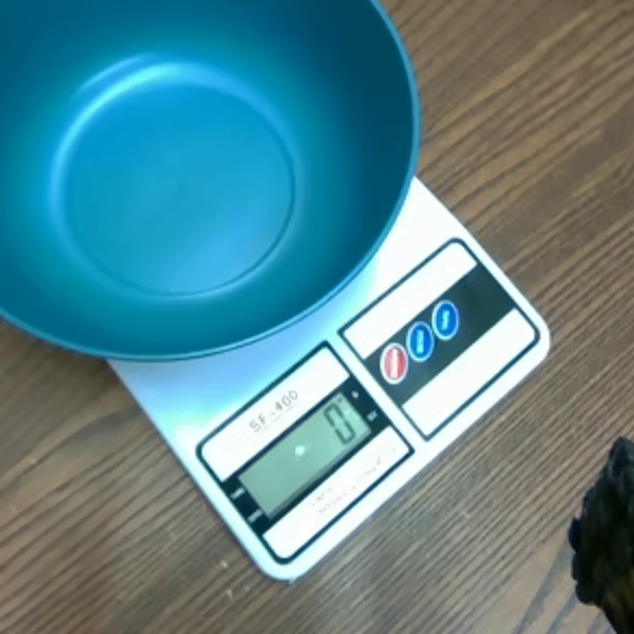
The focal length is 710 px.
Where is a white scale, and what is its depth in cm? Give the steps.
Pixel: (305, 420)
Edges: (194, 477), (489, 258)
Size in the image = √((489 − 194)² + (477 − 258)²) = 367 px
Real size ≈ 15.0 cm
Distance = focal length × real size / size in the image = 710 × 15.0 / 367 = 29.0 cm
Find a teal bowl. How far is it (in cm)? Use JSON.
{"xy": [163, 133], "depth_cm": 30.0}
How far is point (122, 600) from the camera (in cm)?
27.0
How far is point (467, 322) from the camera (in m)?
0.292
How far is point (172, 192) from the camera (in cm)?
29.3
